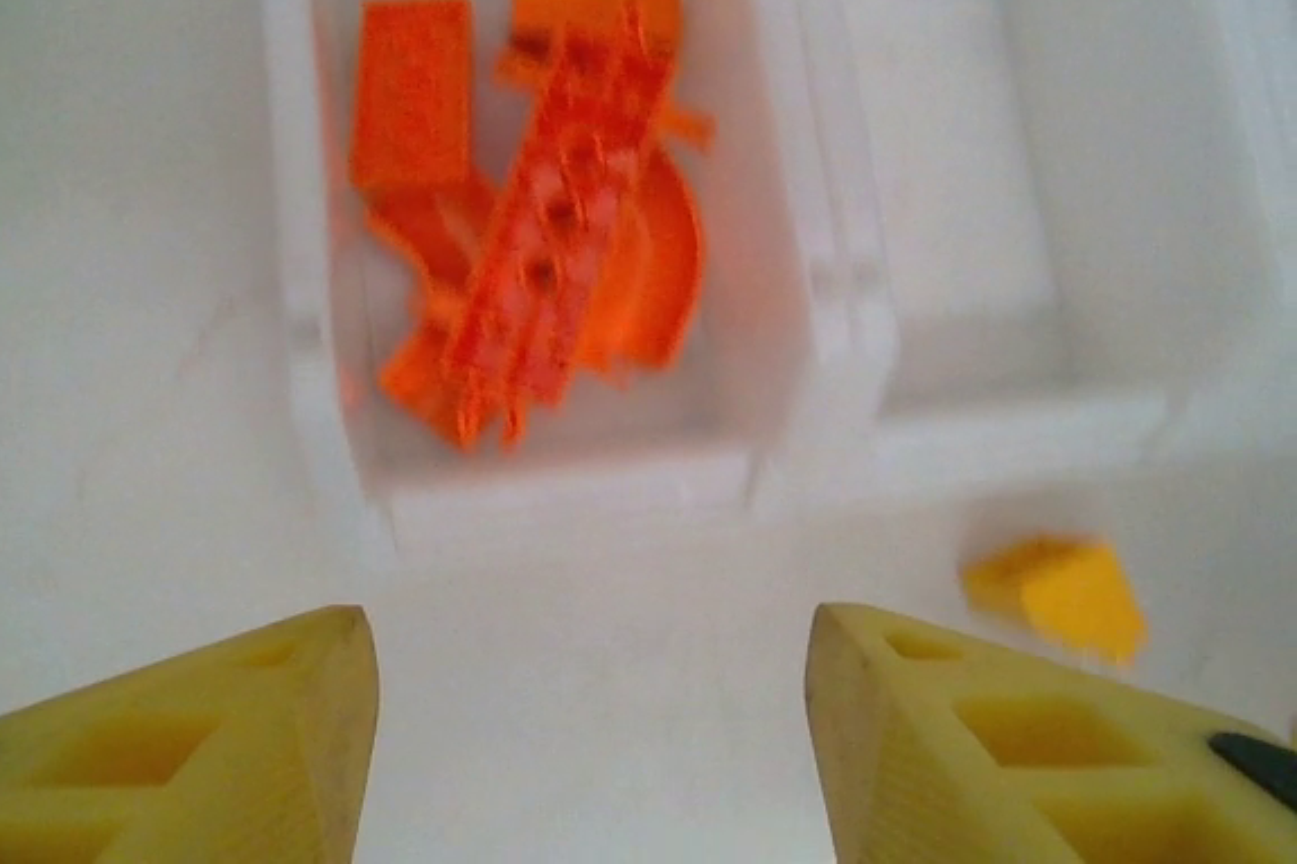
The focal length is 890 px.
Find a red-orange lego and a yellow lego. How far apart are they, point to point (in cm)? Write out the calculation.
Red-orange lego: at (411, 91), depth ≈ 24.1 cm
Yellow lego: at (1063, 587), depth ≈ 24.3 cm
Gap in the image plane ≈ 22.5 cm
Depth gap = 24.3 − 24.1 = 0.2 cm
Straight-line distance = √(gap in the image plane² + depth gap²) = √(22.5² + 0.2²) = 22.5 cm
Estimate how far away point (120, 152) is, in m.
0.256
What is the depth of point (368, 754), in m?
0.093
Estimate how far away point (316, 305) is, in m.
0.182
